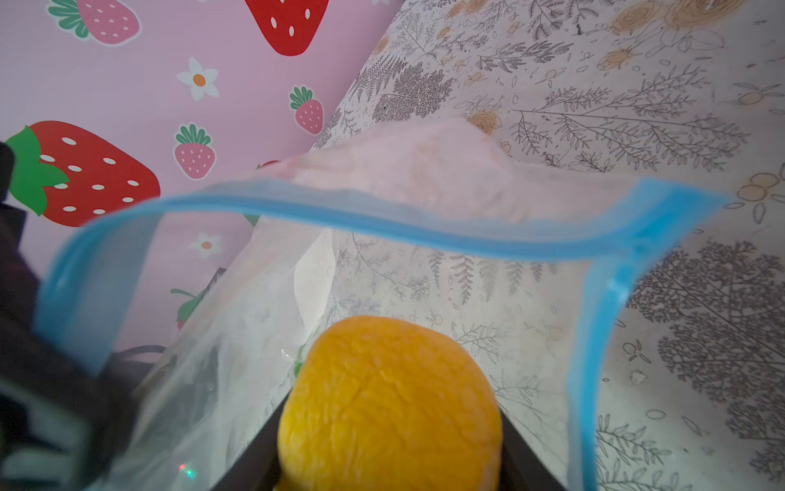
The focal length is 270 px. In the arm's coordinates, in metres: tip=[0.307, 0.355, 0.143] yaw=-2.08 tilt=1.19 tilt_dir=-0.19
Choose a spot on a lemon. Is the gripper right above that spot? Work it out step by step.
Lemon: at (391, 418)
Where the gripper would land: (385, 395)
Gap right in the picture ≈ 0.022 m
Gap up in the picture ≈ -0.008 m
Picture right, in the arm's axes = (cos(yaw), sin(yaw)) = (cos(-2.08), sin(-2.08)) = (-0.487, -0.873)
Picture up, in the arm's axes = (-sin(yaw), cos(yaw)) = (0.873, -0.487)
Move = gap right · picture right + gap up · picture up = 0.022 · (-0.487, -0.873) + (-0.008) · (0.873, -0.487) = (-0.018, -0.015) m
New position = tip + move = (0.307, 0.355) + (-0.018, -0.015) = (0.289, 0.340) m
Distance to move = √((-0.018)² + (-0.015)²) = 0.023 m
Lined up (within 0.02 m)? 0.023 ≥ 0.02, so no
